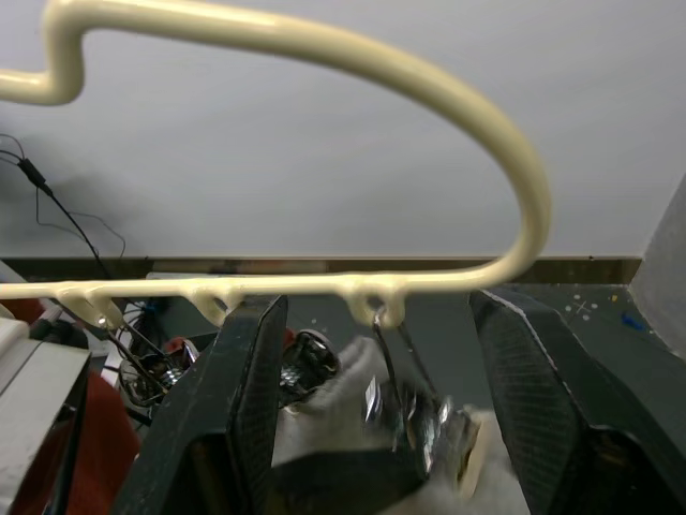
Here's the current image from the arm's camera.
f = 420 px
the surface at (x=234, y=326)–the surface at (x=64, y=25) distance (mm) ... 79
the surface at (x=623, y=327) depth value (mm) ... 897
the surface at (x=234, y=326) camera depth (mm) ... 81
farther object (the surface at (x=78, y=42) | the surface at (x=561, y=344)) ... surface at (x=78, y=42)
